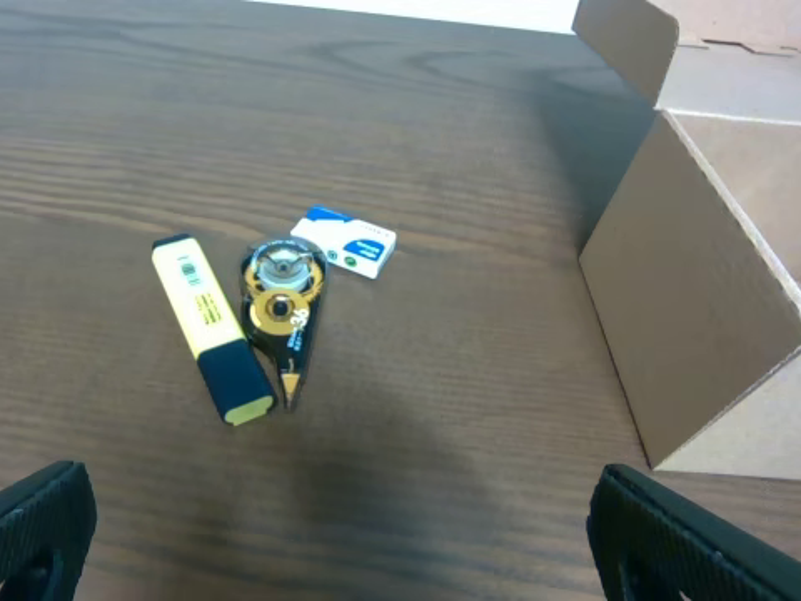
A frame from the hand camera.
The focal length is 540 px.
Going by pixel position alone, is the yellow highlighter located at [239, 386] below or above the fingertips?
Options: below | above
above
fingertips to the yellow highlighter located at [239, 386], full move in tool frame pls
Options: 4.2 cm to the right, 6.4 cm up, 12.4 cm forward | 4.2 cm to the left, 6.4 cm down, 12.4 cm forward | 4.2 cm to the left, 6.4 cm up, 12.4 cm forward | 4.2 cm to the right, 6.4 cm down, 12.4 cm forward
4.2 cm to the left, 6.4 cm down, 12.4 cm forward
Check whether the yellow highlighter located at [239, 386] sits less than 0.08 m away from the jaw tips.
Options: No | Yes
No
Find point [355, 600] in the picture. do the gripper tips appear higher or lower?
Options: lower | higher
higher
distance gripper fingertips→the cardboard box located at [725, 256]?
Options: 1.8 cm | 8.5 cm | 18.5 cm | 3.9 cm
18.5 cm
